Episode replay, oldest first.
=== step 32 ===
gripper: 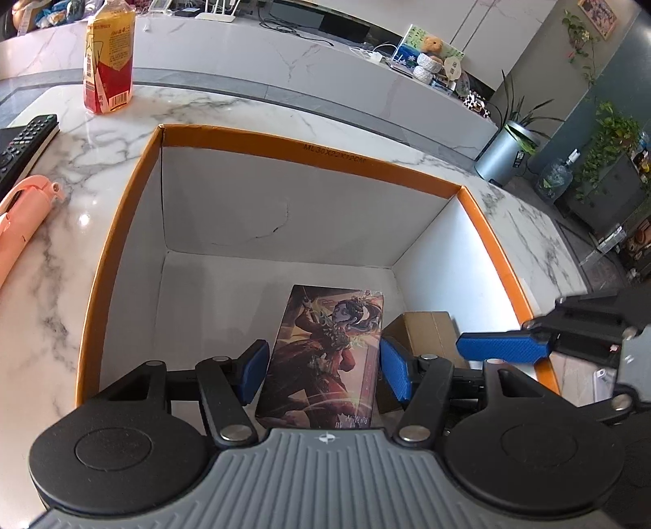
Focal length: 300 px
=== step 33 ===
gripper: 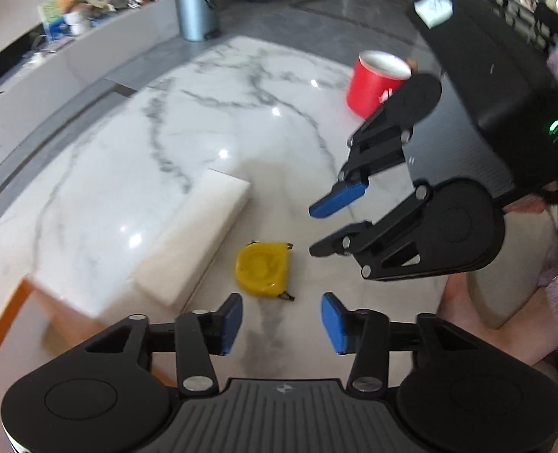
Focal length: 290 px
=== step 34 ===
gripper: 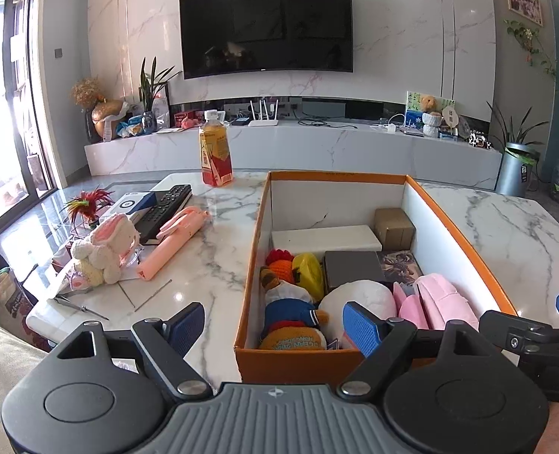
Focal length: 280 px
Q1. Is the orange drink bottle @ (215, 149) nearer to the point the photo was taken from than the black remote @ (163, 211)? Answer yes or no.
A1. No.

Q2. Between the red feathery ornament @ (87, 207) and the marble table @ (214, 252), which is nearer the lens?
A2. The marble table.

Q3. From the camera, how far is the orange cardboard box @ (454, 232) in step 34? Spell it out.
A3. Two hundred sixty-three millimetres.

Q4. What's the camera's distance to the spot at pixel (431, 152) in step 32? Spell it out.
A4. One thousand five hundred seventy-five millimetres.

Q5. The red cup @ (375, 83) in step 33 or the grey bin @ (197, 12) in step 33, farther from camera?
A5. The grey bin.

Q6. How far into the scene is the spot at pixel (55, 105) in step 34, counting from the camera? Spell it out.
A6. One thousand six hundred eighty-six millimetres.

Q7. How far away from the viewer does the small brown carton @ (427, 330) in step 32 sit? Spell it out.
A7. One hundred eighty-four millimetres.

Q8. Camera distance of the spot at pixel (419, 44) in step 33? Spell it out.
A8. One thousand six hundred twenty-five millimetres.

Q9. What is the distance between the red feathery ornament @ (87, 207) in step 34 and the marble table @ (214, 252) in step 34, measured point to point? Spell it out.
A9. Four hundred fifty-three millimetres.

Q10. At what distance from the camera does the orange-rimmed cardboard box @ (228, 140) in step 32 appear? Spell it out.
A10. One hundred fifty-five millimetres.

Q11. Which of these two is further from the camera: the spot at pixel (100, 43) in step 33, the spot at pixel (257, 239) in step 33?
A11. The spot at pixel (100, 43) in step 33.

